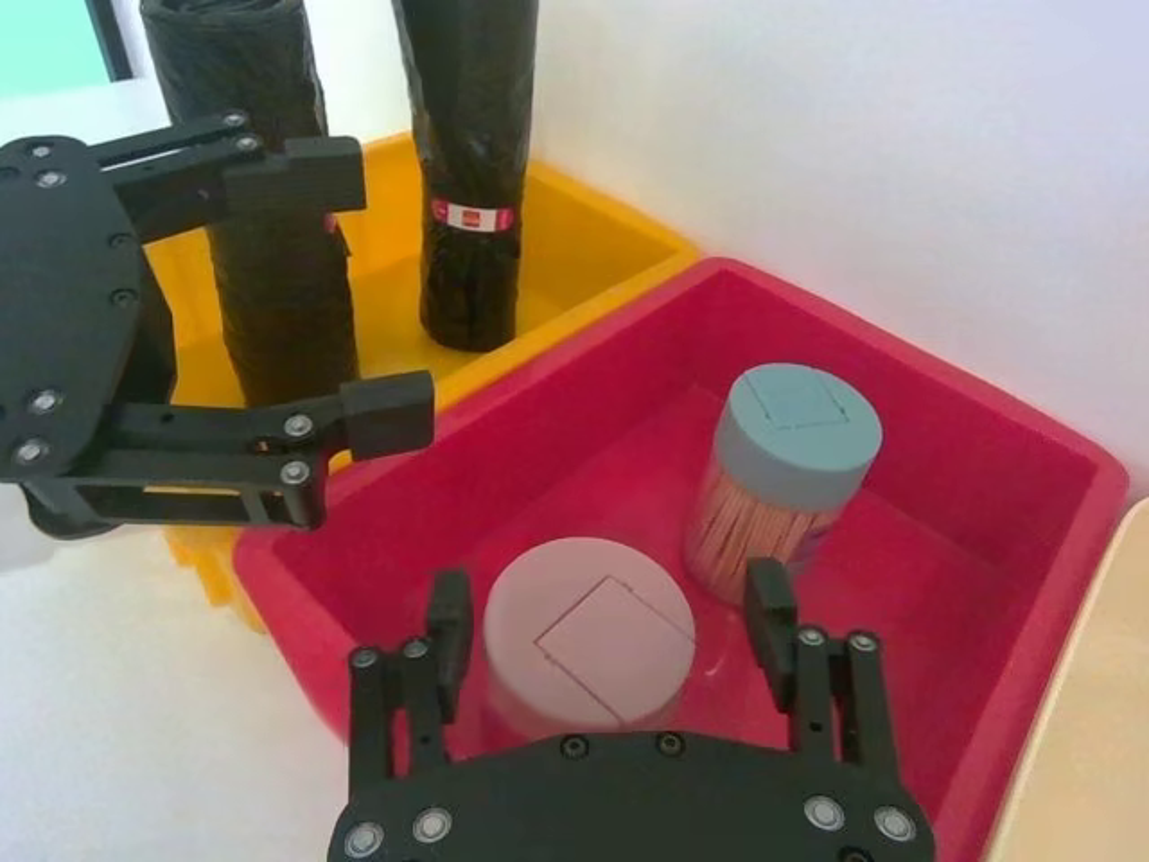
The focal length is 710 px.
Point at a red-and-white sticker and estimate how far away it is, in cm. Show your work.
Location: (473, 219)
Endpoints: (434, 212), (514, 223)
Size in the image = sqrt((514 - 434)^2 + (223 - 212)^2) = 81 px
True size ≈ 3.4 cm
Depth = focal length * true size / size in the image = 710 * 3.4 / 81 = 29.8 cm
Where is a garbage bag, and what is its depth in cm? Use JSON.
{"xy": [225, 54], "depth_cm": 19.4}
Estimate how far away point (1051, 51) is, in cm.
21.8
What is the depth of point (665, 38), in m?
0.296
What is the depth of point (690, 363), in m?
0.323
